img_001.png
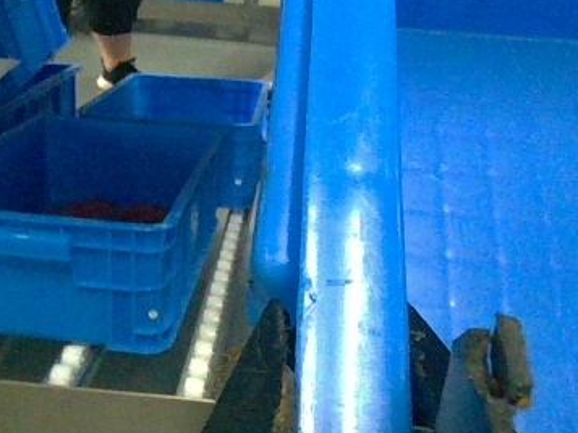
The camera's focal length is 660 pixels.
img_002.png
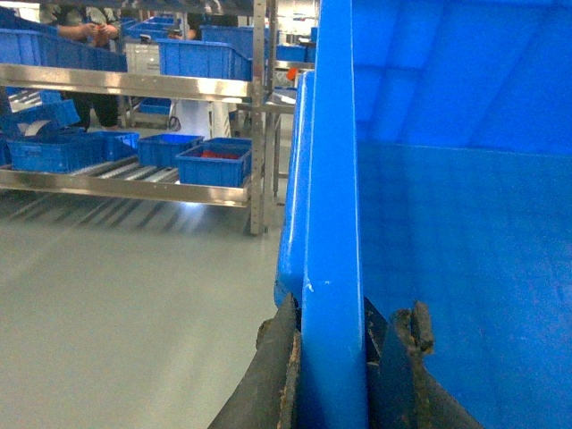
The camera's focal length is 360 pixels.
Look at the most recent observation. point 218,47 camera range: 1.603 m
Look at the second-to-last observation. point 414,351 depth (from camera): 0.083 m
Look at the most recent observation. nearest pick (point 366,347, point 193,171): Point 366,347
